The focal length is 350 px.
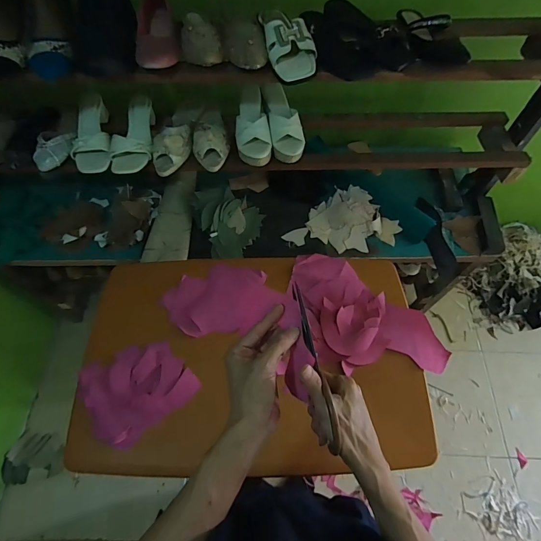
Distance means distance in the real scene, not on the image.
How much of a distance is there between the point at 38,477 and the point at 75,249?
862 millimetres

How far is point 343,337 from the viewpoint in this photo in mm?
782

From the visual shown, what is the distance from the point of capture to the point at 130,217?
0.999 metres

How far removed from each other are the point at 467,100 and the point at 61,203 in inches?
48.68

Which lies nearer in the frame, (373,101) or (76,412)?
(76,412)

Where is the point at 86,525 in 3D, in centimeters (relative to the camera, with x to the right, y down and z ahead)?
(-66.1, 91.3, 126.1)

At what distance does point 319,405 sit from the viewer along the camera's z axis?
1.263 feet

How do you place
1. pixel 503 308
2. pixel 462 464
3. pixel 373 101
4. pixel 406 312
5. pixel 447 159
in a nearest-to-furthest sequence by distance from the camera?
pixel 406 312 → pixel 447 159 → pixel 373 101 → pixel 462 464 → pixel 503 308

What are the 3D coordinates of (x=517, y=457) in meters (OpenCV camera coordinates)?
(0.895, 0.675, 1.289)

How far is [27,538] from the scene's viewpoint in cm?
117.7

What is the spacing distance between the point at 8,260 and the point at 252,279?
75.9cm

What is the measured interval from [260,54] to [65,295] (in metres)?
1.123

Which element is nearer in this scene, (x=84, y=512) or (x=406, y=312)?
(x=406, y=312)

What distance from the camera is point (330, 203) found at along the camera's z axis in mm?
1040

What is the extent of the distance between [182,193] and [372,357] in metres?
0.691

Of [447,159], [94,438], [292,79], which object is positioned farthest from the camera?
[447,159]

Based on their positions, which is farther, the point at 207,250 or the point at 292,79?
the point at 207,250

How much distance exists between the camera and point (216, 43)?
62.3 cm

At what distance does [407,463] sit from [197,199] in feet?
2.627

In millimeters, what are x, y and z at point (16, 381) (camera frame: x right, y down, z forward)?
(-903, 391, 1236)

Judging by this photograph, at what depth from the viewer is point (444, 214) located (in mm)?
1074

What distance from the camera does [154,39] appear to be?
63.4 cm

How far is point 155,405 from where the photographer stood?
70.3cm
